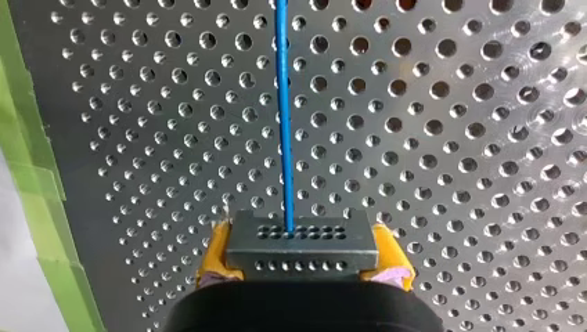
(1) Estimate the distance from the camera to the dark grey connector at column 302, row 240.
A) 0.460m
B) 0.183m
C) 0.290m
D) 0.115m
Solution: D
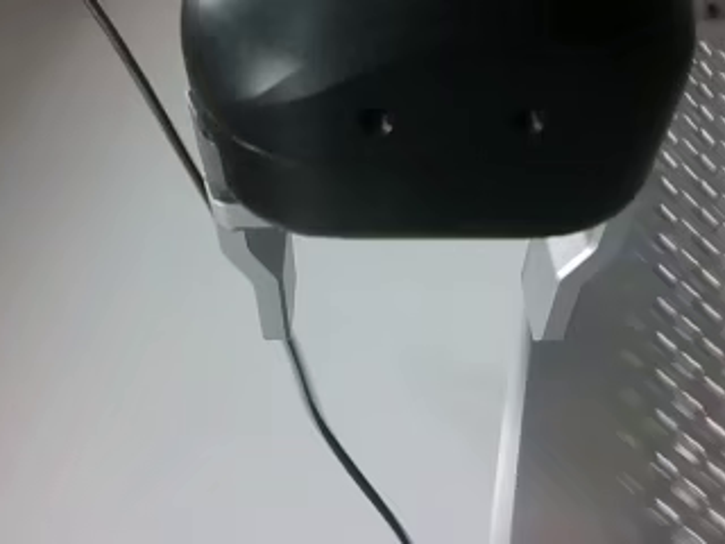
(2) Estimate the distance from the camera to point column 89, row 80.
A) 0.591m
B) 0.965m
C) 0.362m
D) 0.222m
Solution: A
